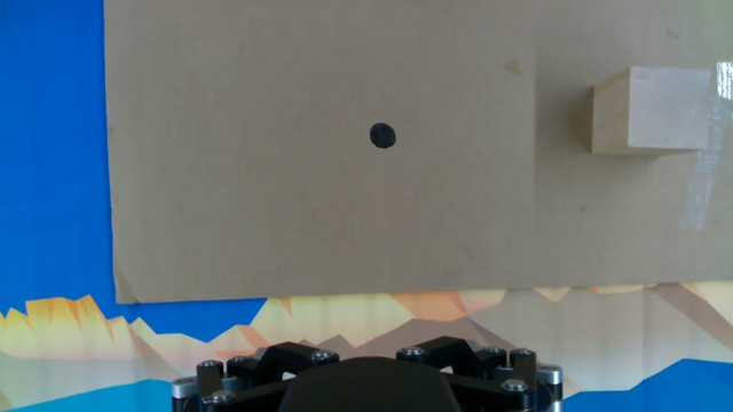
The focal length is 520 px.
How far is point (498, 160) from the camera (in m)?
0.438
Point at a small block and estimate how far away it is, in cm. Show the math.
Pixel: (647, 111)
Endpoints: (649, 154), (651, 68)
Size in the image = √((651 - 649)² + (154 - 68)²) = 86 px
Actual size ≈ 6.2 cm
Depth = focal length · actual size / size in the image = 520 · 6.2 / 86 = 37.5 cm
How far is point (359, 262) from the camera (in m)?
0.439
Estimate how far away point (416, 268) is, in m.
0.440
